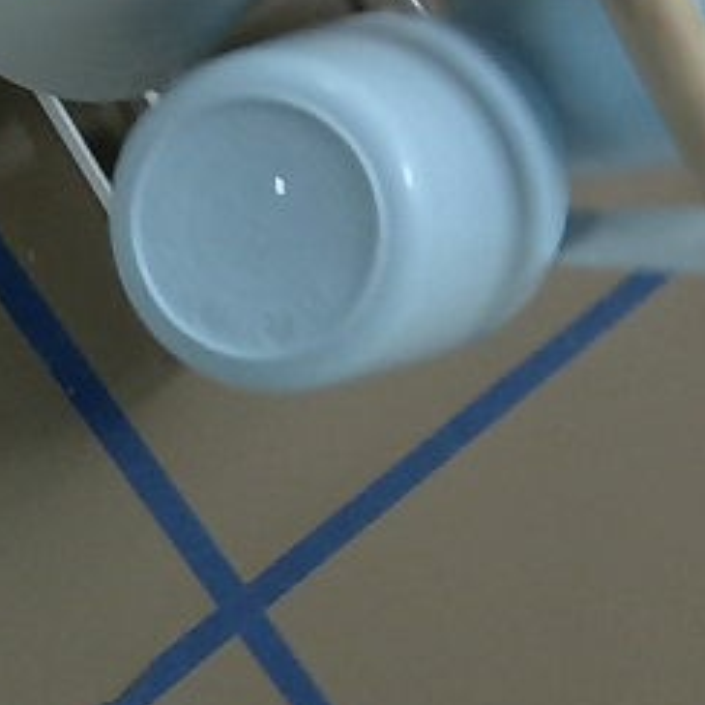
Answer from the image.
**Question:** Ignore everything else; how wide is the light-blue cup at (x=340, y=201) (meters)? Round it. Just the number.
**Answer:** 0.06

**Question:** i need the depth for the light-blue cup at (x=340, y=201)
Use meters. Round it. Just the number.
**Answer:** 0.22

